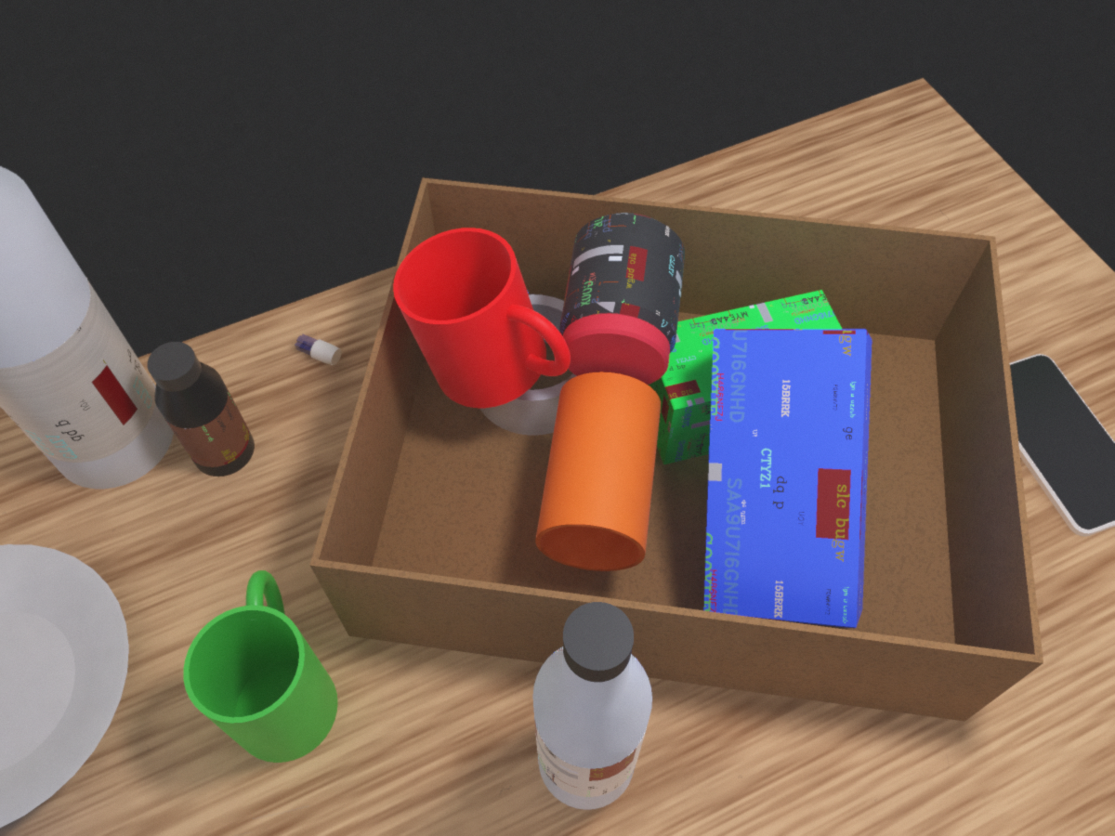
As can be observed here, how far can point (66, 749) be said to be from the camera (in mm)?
609

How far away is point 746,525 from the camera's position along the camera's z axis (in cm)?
60.2

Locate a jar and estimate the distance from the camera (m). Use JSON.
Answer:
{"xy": [623, 296], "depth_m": 0.615}

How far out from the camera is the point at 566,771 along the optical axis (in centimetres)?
52.4

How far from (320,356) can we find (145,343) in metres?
1.194

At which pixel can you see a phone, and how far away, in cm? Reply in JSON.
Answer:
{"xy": [1064, 445], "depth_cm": 72.3}

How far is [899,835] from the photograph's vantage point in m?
0.594

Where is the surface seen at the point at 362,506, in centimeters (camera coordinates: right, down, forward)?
(-12.5, 5.7, 63.9)

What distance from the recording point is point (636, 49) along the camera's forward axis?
7.292 feet

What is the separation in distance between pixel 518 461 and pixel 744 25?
6.083ft

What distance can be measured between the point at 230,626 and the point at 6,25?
225.0 centimetres

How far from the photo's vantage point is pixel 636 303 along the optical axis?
24.18 inches

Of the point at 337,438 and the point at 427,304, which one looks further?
the point at 337,438

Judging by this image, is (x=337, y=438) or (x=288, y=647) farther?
(x=337, y=438)

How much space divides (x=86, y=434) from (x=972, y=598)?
1.917 ft

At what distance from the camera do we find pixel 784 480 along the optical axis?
23.39 inches

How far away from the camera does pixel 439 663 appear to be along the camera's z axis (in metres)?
0.649

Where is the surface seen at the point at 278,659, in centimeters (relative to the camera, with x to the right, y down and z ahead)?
(-18.1, 15.7, 64.3)
